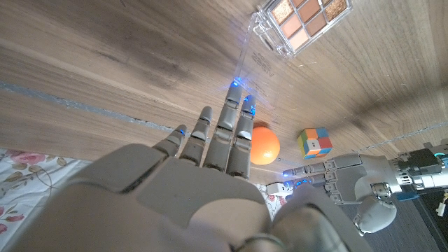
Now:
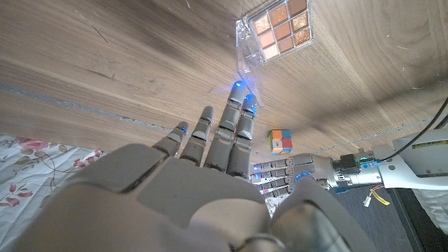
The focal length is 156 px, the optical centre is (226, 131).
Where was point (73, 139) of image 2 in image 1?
[74, 150]
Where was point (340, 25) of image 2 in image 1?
out of view
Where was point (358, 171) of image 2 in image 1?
[439, 170]
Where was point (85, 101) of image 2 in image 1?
[90, 98]
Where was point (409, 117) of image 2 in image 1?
out of view
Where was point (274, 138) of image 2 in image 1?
[308, 138]
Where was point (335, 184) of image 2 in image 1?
[398, 189]
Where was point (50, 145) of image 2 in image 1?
[47, 158]
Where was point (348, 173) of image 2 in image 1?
[422, 174]
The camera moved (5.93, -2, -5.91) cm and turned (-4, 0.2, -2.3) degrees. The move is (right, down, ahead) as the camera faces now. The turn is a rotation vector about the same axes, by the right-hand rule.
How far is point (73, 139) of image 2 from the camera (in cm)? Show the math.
Match in image 1: (74, 150)
Lens distortion: small
With the camera's turn undone = (74, 150) rotated by (4, -0.2, 2.3) degrees = (73, 133)
Disparity in y = 133 − 139 = -6 px, too small to triangulate
Depth by eye ≈ 44.3 cm
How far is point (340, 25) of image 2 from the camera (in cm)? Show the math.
Match in image 1: out of view, so can't triangulate
Depth by eye ≈ 18.9 cm
